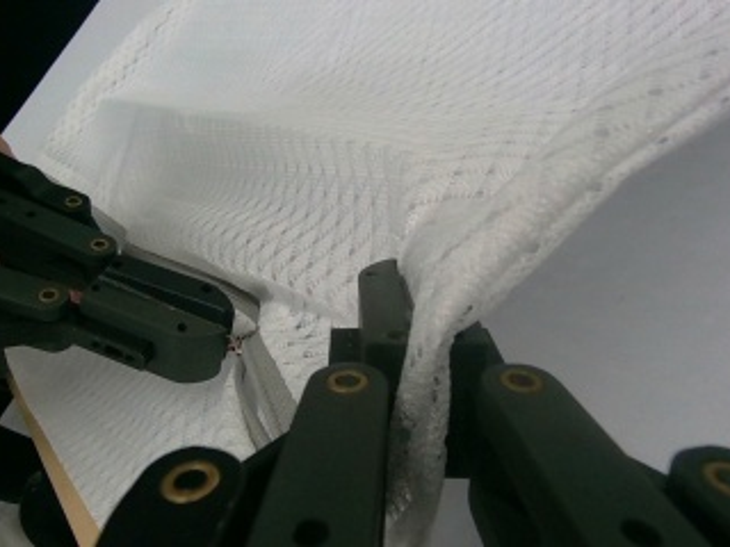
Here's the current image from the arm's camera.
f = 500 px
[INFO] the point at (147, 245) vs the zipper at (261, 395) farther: the point at (147, 245)
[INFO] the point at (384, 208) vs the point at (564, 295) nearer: the point at (564, 295)
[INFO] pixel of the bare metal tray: not in this picture
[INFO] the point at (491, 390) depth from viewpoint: 67 mm
